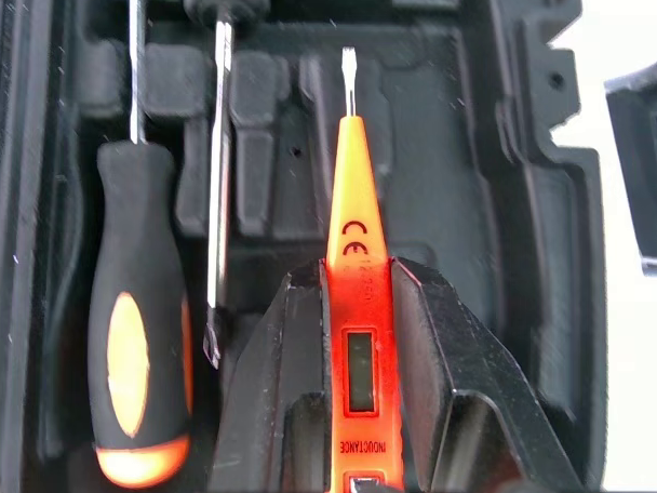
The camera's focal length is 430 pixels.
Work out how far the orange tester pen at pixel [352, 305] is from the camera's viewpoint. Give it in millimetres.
93 millimetres.
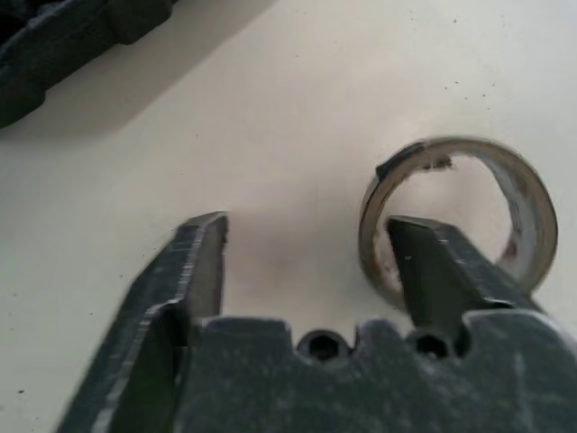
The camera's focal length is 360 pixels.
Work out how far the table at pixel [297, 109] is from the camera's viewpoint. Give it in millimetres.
113 millimetres.
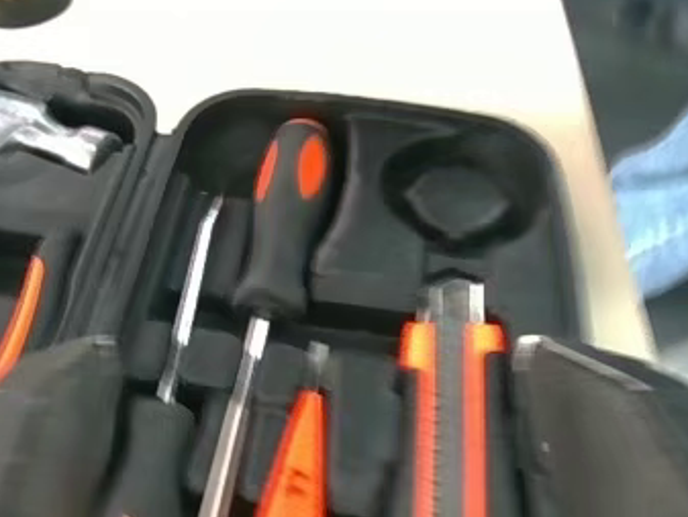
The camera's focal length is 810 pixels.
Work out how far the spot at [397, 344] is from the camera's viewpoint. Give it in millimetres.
264 millimetres.
